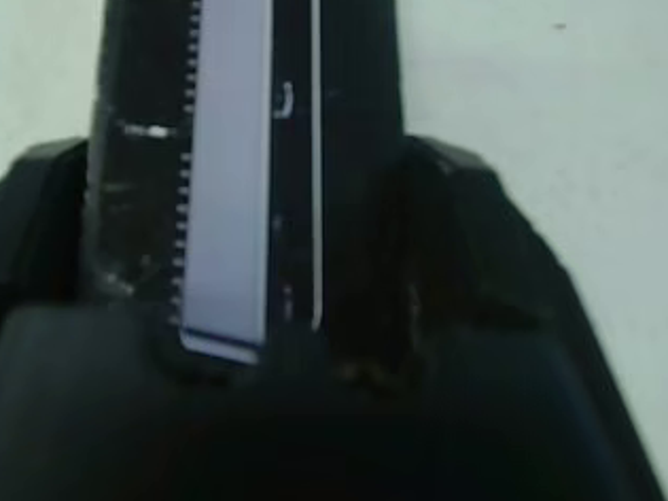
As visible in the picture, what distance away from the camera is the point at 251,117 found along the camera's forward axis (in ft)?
0.343

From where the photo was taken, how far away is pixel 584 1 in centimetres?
16.9

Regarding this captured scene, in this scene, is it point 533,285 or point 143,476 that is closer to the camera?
point 143,476

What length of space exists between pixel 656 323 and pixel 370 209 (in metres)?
0.079

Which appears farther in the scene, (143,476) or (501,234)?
(501,234)

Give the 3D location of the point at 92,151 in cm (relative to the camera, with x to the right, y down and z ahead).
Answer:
(-3.9, -1.6, 9.6)

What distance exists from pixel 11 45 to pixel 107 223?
2.14 inches

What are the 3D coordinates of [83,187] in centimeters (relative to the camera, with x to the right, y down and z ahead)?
(-4.0, -1.0, 9.6)

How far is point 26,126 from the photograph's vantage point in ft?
0.375

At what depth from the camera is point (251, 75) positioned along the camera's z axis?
10.7 centimetres

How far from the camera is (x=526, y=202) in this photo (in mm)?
146

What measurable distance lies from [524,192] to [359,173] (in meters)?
0.055

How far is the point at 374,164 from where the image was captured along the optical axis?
0.108m

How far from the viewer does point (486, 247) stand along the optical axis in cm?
8.5

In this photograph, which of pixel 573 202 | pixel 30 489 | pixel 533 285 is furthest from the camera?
pixel 573 202

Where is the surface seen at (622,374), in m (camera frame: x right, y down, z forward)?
(0.059, 0.025, 0.142)

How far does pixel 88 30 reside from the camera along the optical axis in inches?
4.90

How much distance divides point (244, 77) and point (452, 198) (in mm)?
42

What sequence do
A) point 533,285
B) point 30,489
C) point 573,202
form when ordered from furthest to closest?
point 573,202 > point 533,285 > point 30,489

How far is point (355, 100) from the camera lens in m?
0.111

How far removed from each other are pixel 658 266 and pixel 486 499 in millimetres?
119

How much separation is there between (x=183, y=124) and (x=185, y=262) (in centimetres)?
2.4

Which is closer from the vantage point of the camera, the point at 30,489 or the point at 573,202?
the point at 30,489
